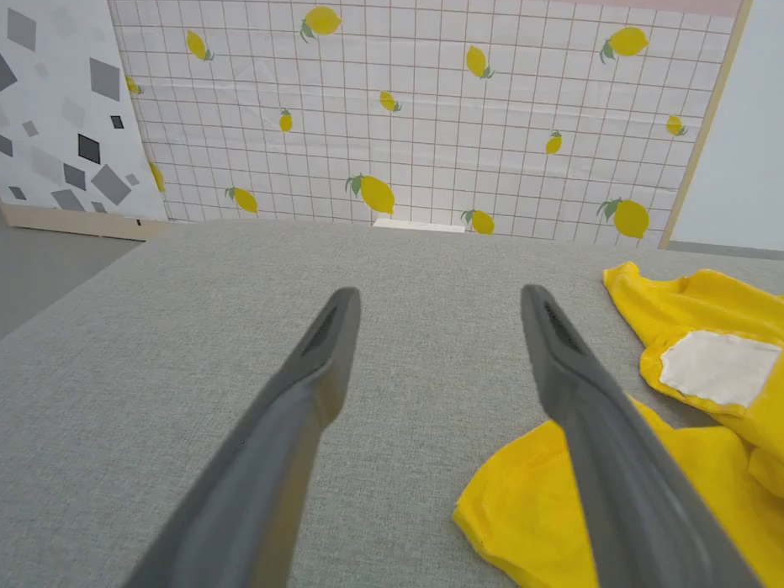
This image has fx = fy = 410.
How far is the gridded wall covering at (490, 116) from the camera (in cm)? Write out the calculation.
Real size: about 122.2 cm
Opposite edges: (133, 97), (700, 128)
Size in pixels = sqrt((700 - 133)^2 + (128 - 97)^2) = 568 px
Distance from the camera = focal length * real size / size in pixels = 410 * 122.2 / 568 = 88.2 cm
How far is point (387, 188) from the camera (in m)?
0.96
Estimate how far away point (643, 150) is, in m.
0.85
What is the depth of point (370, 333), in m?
0.29
